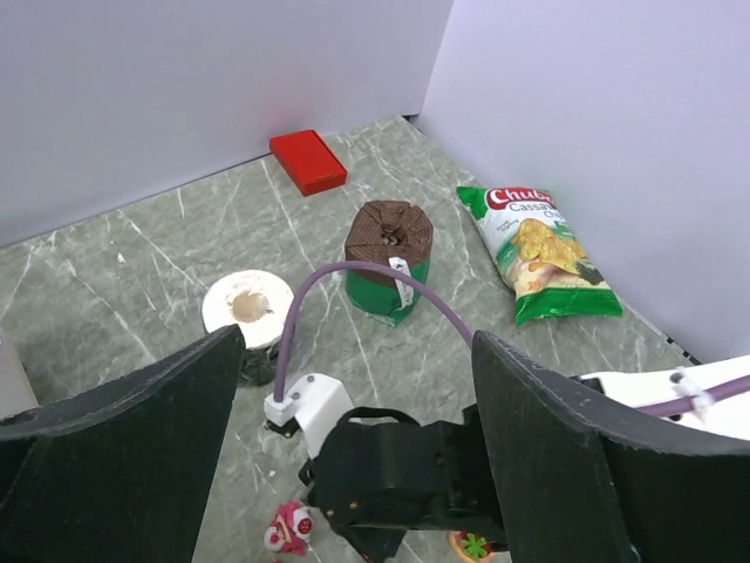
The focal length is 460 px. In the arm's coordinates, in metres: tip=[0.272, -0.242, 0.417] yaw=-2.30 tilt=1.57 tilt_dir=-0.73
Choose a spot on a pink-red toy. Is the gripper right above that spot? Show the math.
Pink-red toy: at (290, 528)
Where the gripper would land: (310, 487)
Gap right in the image ~ -0.005 m
Gap up in the image ~ 0.013 m (measured in the arm's xy plane; from this camera angle, the point appears below the landing spot)
Image right, in the arm's axes = (cos(yaw), sin(yaw)) = (cos(-2.30), sin(-2.30)) = (-0.666, -0.746)
Image up, in the arm's axes = (-sin(yaw), cos(yaw)) = (0.746, -0.666)
Move = gap right * image right + gap up * image up = -0.005 * (-0.666, -0.746) + 0.013 * (0.746, -0.666) = (0.013, -0.005) m
Target = tip + move = (0.272, -0.242) + (0.013, -0.005) = (0.285, -0.247) m
Length of the move = sqrt(0.013**2 + (-0.005)**2) = 0.014 m
Lined up (within 0.02 m)? 0.014 < 0.02, so yes
